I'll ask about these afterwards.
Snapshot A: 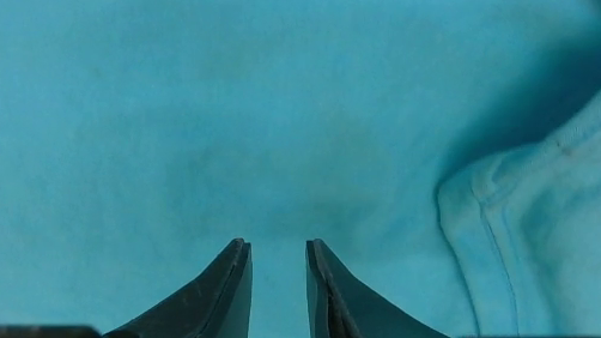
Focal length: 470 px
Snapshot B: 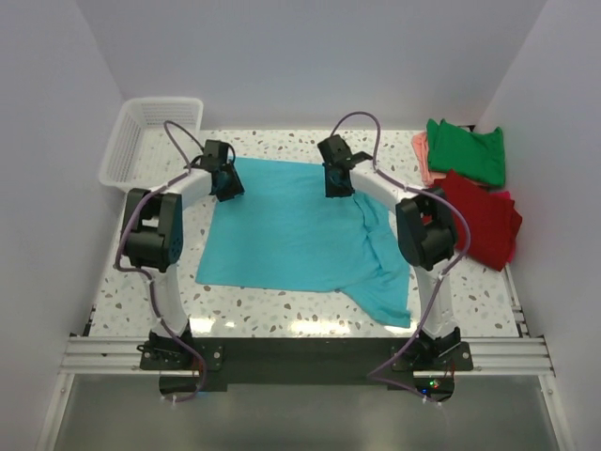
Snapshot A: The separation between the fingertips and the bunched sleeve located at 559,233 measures 11 cm.
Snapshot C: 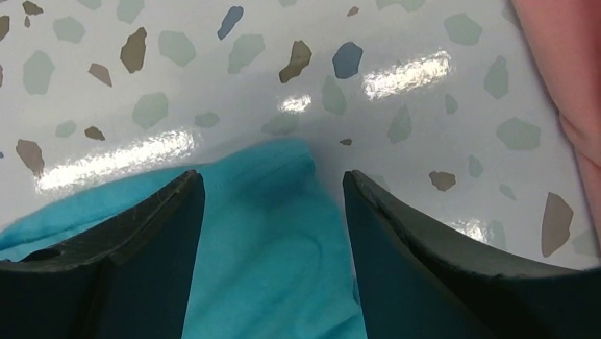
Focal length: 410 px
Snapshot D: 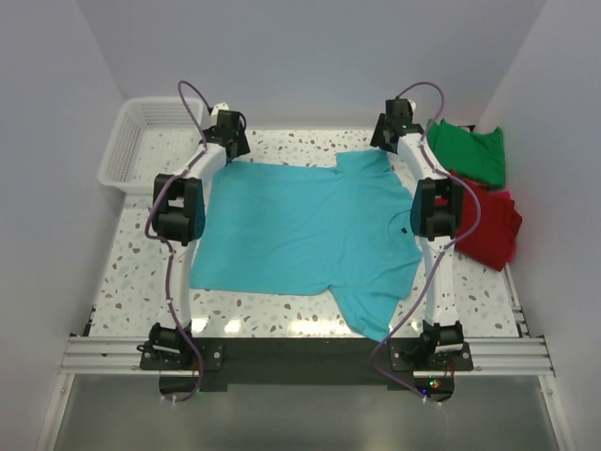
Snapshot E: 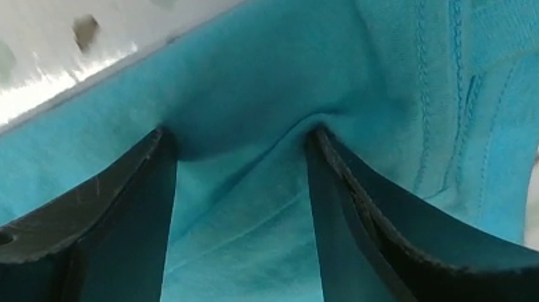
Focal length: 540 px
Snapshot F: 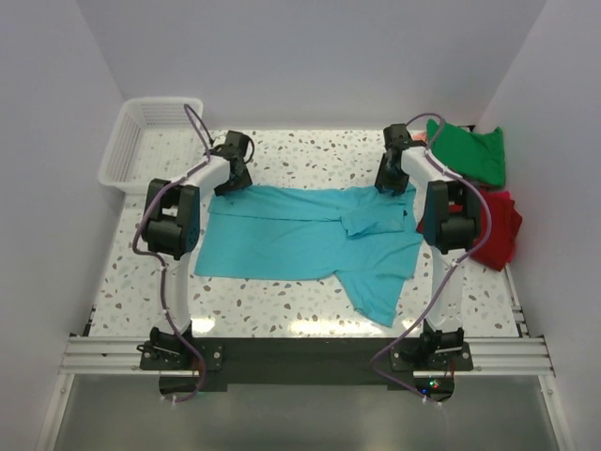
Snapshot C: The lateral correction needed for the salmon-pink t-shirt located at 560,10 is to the right.
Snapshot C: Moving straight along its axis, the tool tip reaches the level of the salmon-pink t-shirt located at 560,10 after 5 cm.
